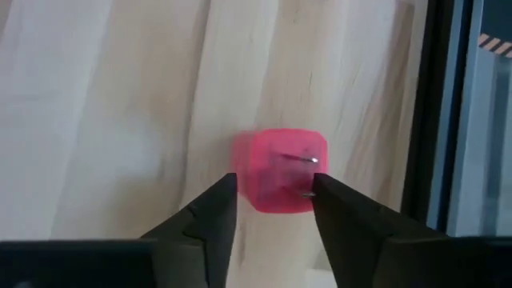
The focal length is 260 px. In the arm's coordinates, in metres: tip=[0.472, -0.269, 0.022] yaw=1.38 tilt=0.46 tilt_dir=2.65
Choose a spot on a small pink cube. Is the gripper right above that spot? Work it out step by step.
Small pink cube: at (280, 170)
Where the gripper would land: (280, 186)
Offset right in the image: about -0.002 m
Offset up in the image: about 0.007 m
Image right, in the arm's axes = (cos(yaw), sin(yaw)) = (cos(1.38), sin(1.38)) = (0.190, 0.982)
Image up, in the arm's axes = (-sin(yaw), cos(yaw)) = (-0.982, 0.190)
Move = offset right * image right + offset up * image up = -0.002 * (0.190, 0.982) + 0.007 * (-0.982, 0.190) = (-0.007, -0.001) m
New position = tip + move = (0.472, -0.269) + (-0.007, -0.001) = (0.465, -0.270) m
Length of the move = sqrt((-0.007)^2 + (-0.001)^2) = 0.007 m
Lined up (within 0.02 m)? 0.007 < 0.02, so yes
